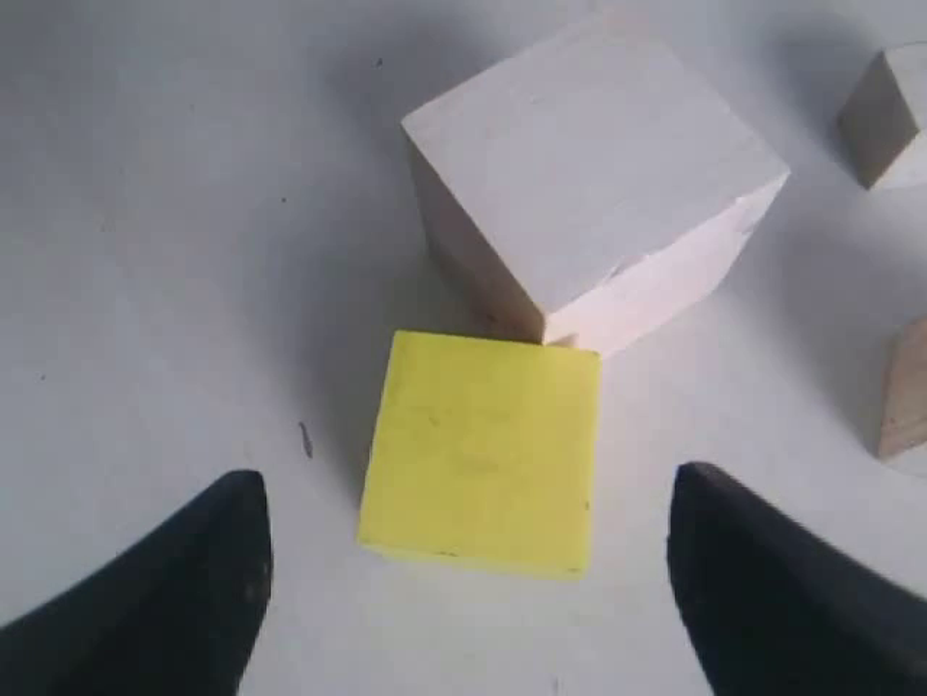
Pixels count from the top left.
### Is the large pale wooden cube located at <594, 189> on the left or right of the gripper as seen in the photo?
right

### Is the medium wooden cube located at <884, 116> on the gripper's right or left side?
right

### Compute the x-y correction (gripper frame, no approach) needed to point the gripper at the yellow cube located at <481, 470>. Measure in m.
0.005 m to the right, 0.029 m down

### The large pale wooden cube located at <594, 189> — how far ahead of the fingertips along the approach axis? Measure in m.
about 0.095 m

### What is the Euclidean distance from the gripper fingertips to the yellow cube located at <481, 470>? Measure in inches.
about 2.7 in

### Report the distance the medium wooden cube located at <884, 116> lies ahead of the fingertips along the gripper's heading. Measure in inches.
about 6.8 in

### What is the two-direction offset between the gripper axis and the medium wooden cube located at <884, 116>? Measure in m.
0.157 m to the right, 0.051 m up

